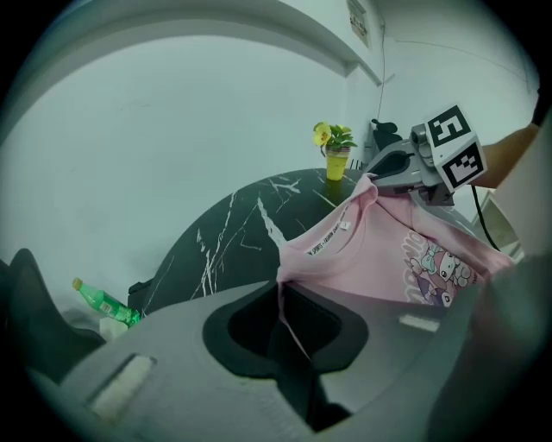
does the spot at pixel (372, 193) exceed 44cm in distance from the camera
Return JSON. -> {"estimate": false}
